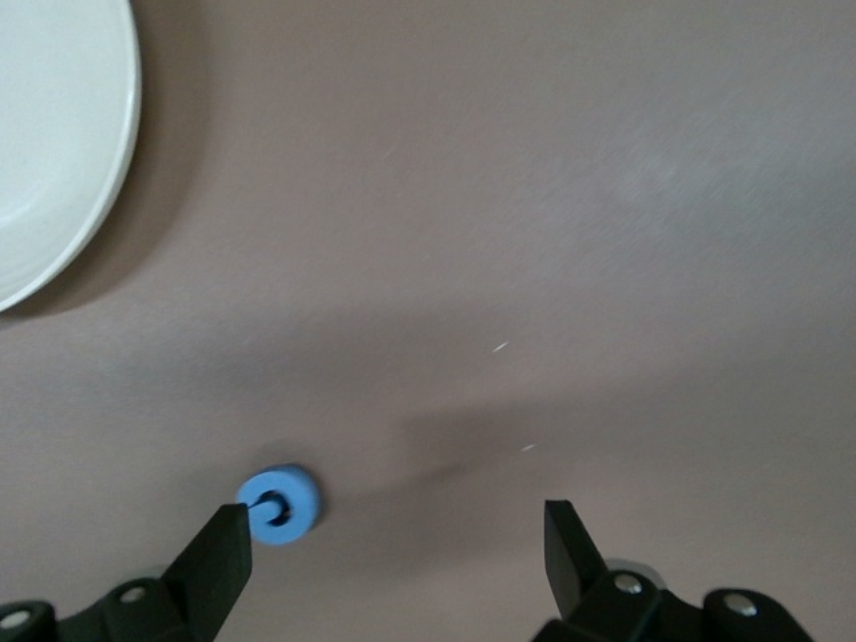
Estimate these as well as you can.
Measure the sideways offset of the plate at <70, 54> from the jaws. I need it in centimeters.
left by 12.9

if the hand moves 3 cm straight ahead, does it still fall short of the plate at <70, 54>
yes

